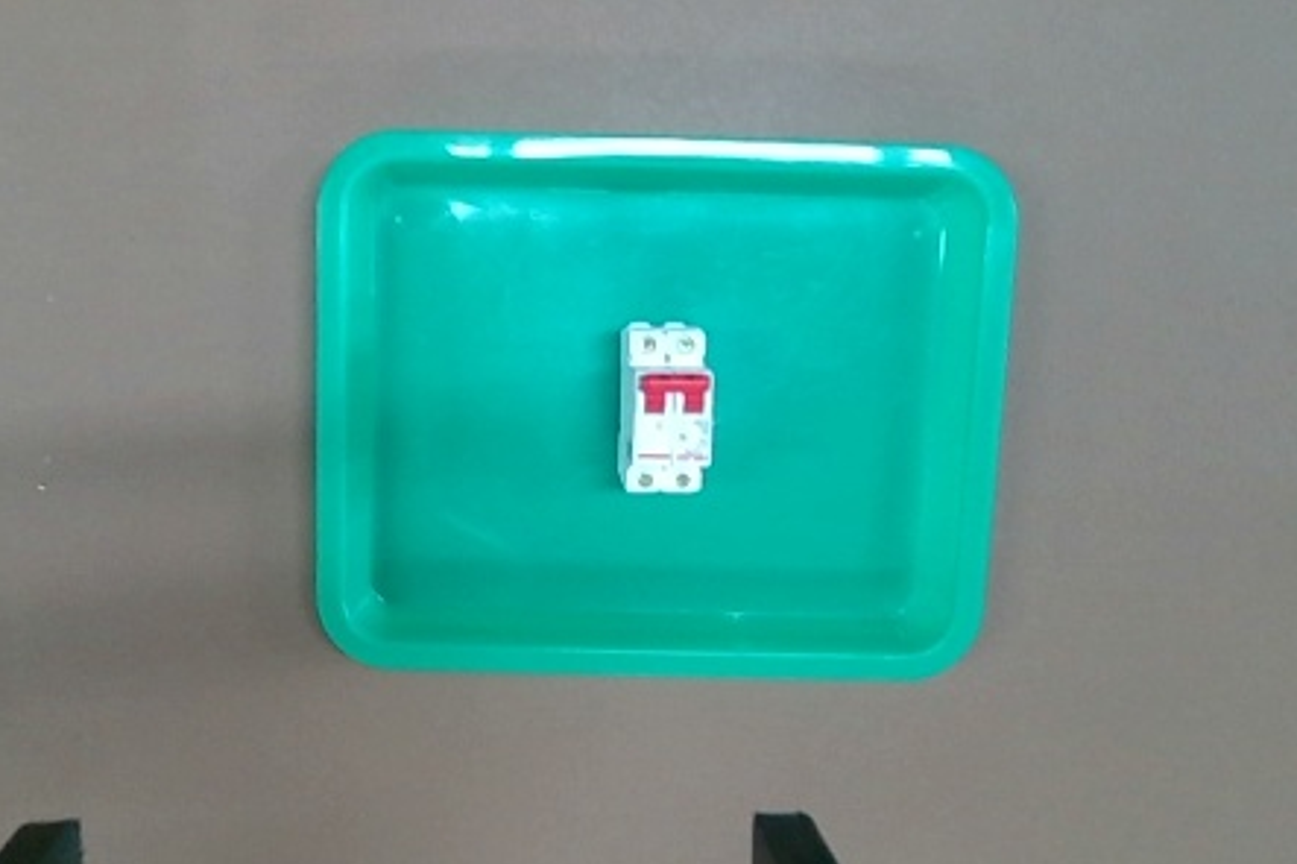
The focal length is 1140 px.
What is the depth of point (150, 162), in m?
0.56
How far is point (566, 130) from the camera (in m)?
0.56
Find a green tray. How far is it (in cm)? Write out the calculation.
Location: (490, 265)
Opposite edges: (321, 398), (1000, 414)
Size in the image = sqrt((1000 - 321)**2 + (414 - 398)**2) = 679 px
Physical size ~ 32.9 cm
Distance from the camera = focal length * physical size / size in the image = 1140 * 32.9 / 679 = 55.2 cm
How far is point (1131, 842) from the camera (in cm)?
60.6
